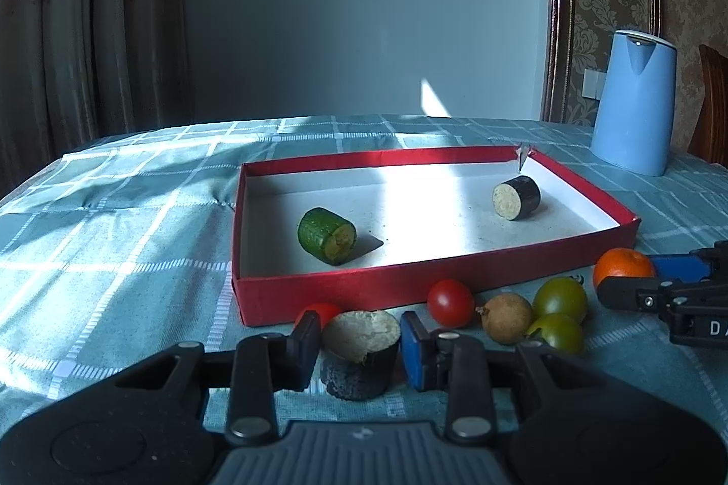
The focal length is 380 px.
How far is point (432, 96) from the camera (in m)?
1.131
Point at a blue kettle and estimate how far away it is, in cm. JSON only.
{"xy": [637, 104], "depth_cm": 45.2}
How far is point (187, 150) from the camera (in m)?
0.473
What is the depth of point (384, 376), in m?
0.149
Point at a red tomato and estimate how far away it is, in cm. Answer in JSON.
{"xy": [452, 305], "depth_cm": 19.4}
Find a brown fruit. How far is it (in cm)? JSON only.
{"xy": [505, 314], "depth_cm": 18.2}
